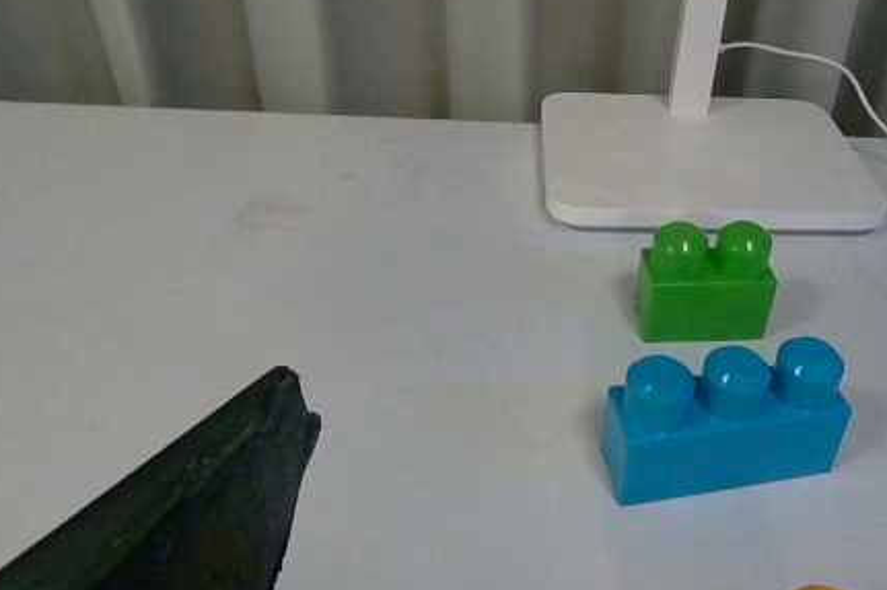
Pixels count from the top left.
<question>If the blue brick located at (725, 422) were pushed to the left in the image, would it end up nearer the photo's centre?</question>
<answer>yes</answer>
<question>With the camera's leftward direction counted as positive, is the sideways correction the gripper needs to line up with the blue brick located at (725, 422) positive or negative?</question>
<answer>negative</answer>
